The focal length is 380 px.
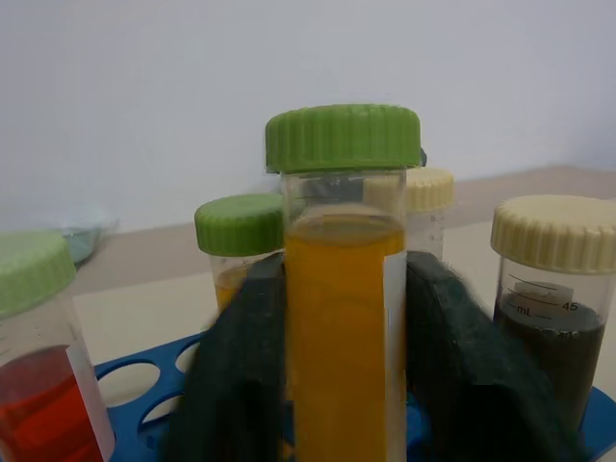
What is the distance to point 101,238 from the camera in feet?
1.623

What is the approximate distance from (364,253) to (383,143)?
21 mm

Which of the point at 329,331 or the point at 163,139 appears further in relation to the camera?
the point at 163,139

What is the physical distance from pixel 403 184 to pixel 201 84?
0.483 metres

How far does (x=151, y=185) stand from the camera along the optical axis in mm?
515

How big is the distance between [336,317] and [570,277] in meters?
0.065

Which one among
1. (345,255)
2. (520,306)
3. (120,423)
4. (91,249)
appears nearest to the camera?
(345,255)

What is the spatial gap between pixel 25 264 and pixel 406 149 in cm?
10.5

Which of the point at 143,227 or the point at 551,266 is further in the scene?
the point at 143,227

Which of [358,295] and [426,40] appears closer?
[358,295]

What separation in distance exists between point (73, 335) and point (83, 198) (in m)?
0.436

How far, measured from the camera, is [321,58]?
1.764 feet

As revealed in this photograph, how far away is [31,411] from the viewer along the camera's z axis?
0.115 meters

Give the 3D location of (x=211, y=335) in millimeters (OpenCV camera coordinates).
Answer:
(-17, 19, 68)

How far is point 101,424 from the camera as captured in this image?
0.436ft

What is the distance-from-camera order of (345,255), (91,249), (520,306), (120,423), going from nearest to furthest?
1. (345,255)
2. (520,306)
3. (120,423)
4. (91,249)

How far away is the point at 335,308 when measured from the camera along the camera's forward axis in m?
0.077

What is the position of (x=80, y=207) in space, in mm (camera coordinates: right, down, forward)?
(-299, -33, 495)

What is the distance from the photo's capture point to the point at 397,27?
1.835 feet

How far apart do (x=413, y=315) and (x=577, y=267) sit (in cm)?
4.7

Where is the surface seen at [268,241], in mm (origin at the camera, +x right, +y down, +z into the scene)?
(-13, 3, 123)

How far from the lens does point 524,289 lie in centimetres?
10.2

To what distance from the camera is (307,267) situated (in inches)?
3.09
